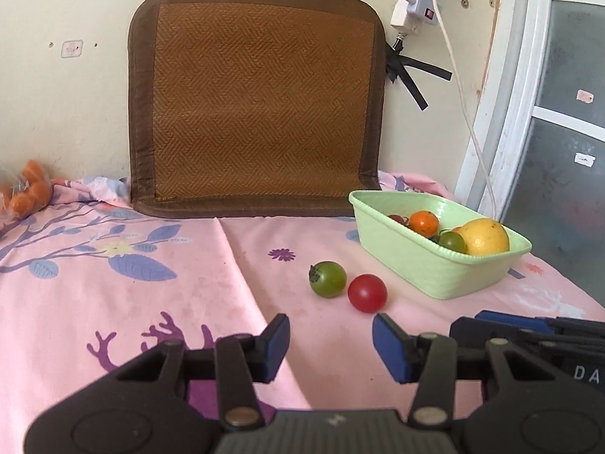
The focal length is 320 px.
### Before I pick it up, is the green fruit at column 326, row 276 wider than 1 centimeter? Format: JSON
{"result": true}

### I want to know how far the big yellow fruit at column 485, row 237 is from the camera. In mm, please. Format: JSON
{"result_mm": 293}

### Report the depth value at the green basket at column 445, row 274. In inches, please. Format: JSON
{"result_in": 10.1}

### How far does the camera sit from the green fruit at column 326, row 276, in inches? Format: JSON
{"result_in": 9.4}

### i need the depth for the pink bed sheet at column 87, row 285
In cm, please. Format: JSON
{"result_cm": 19.0}

